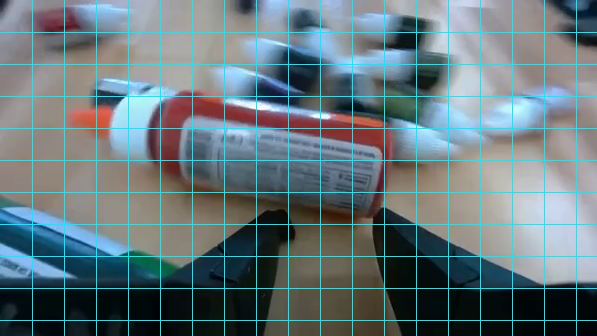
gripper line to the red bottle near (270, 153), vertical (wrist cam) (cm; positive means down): -2.8
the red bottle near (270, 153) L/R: left
